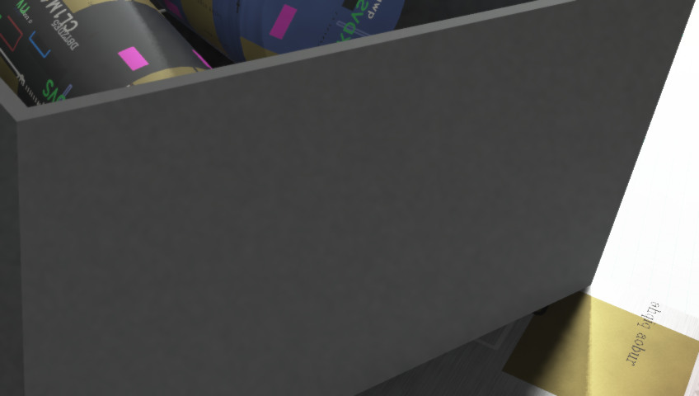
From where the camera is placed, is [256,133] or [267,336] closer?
[256,133]

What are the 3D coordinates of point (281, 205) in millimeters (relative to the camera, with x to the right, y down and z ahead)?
(-22, 3, 345)

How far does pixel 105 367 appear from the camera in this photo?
0.333 meters

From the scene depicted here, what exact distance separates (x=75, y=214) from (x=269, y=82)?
0.068 meters

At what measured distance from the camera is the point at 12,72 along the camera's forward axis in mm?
378

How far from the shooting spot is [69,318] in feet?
1.022

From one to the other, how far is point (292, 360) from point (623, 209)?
27.3 cm

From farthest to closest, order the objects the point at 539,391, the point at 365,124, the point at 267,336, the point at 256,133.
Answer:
the point at 539,391 → the point at 267,336 → the point at 365,124 → the point at 256,133

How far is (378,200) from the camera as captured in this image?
37.7 cm

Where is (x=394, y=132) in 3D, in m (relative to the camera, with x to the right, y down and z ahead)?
(0.016, -0.023, 0.362)

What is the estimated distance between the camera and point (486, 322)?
48.1 centimetres

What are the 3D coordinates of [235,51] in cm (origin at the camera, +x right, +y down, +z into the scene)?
(-4.4, -5.6, 40.3)

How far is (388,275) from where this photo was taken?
40.8 centimetres

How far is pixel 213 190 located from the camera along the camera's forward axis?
0.321 m

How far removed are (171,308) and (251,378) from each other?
6.2 centimetres

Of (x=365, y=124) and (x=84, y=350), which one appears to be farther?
(x=365, y=124)

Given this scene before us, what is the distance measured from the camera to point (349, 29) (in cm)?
41.7

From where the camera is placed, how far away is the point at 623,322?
510mm

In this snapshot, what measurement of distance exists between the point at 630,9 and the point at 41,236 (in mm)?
250

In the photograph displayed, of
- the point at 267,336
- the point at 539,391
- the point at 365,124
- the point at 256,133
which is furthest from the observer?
the point at 539,391

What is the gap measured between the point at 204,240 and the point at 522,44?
13.9 centimetres

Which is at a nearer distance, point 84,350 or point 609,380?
point 84,350
